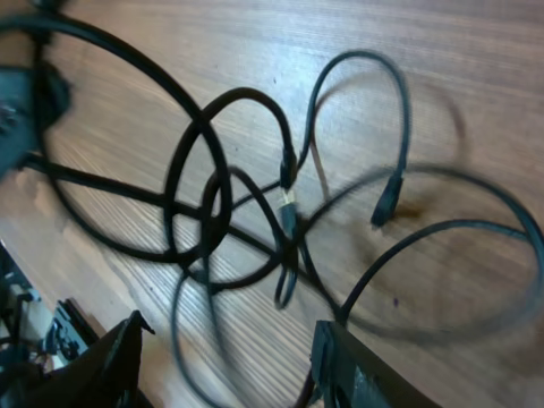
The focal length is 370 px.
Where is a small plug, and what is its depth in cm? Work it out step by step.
Pixel: (383, 214)
Endpoints: (376, 226), (401, 177)
Size in pixels = √((401 - 376)² + (226 - 177)²) = 55 px
True size ≈ 4.4 cm
Distance from the camera = focal length × true size / size in pixels = 370 × 4.4 / 55 = 29.6 cm
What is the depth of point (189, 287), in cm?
43.0
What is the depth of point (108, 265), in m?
0.533
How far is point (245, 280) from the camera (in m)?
0.380
